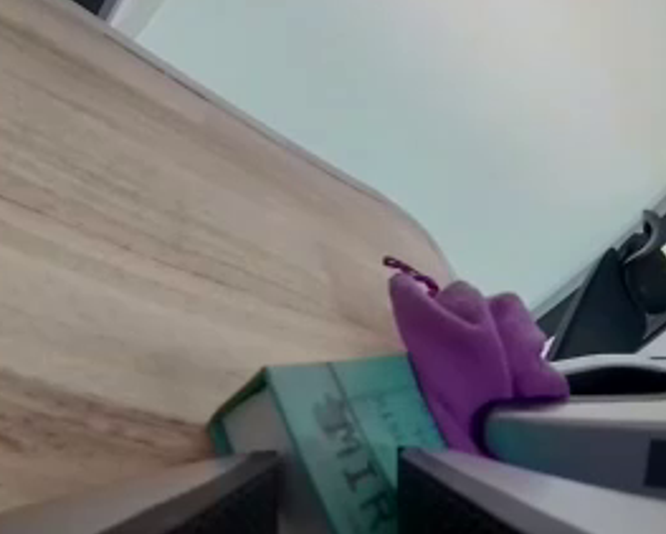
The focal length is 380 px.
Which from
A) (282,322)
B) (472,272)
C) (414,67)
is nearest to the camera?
(282,322)

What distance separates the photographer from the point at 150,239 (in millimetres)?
161

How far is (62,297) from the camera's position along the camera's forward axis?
11.3cm

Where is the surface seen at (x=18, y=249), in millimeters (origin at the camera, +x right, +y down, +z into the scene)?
(-108, -6, 110)

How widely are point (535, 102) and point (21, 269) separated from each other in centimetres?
95.0

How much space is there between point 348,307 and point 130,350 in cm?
15.0

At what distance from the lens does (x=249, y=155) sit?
295 mm

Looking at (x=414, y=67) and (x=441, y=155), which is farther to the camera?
(x=441, y=155)

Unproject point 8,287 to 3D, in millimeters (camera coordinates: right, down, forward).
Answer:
(-103, 6, 100)

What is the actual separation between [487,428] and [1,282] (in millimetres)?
174

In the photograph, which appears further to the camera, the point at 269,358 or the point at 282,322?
the point at 282,322

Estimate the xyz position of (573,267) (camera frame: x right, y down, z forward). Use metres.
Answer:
(0.803, -0.001, 1.159)

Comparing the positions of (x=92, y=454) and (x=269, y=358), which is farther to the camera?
(x=269, y=358)

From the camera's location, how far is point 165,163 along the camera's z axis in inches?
8.15

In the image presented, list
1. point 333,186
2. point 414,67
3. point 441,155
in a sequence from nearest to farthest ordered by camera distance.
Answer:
1. point 333,186
2. point 414,67
3. point 441,155

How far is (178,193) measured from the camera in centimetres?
19.7

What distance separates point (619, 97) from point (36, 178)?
3.670 feet

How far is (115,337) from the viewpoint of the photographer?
0.391 ft

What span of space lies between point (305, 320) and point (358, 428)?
98 millimetres

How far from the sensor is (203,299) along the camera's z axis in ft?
0.530

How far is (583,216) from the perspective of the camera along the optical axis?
102.0cm

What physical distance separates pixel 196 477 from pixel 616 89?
1.106m

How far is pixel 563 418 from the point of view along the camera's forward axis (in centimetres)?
11.2
